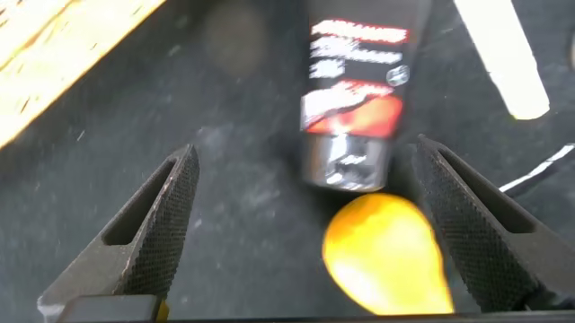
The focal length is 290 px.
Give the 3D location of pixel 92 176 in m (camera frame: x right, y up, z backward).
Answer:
(-0.135, -0.011, -0.205)

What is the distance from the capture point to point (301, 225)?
0.213 metres

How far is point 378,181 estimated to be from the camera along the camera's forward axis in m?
0.154

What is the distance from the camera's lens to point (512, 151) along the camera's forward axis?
0.629 ft

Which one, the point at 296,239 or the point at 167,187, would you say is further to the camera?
the point at 296,239

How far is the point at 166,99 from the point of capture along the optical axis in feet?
0.613

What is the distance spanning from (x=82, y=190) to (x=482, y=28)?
0.932 feet

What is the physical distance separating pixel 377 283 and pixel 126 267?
0.129 meters

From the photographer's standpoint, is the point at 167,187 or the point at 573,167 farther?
the point at 573,167

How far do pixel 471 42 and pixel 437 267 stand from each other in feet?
0.437

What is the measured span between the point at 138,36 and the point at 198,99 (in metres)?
0.050

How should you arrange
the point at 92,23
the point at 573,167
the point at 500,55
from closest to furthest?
the point at 92,23
the point at 500,55
the point at 573,167

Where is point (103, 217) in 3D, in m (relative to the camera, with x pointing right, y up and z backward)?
(-0.133, -0.043, -0.215)

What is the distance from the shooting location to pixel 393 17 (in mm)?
153

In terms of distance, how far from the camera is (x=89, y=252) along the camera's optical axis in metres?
0.072

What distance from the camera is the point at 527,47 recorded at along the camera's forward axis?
172 mm

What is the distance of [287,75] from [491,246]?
0.139 metres

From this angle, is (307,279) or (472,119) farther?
(307,279)

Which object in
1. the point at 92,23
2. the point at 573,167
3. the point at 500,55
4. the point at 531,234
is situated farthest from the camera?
the point at 573,167

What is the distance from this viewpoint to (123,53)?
179 mm

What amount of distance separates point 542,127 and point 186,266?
26.8cm

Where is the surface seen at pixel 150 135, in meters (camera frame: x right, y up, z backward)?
(-0.088, 0.017, -0.195)

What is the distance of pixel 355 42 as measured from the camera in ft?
0.490
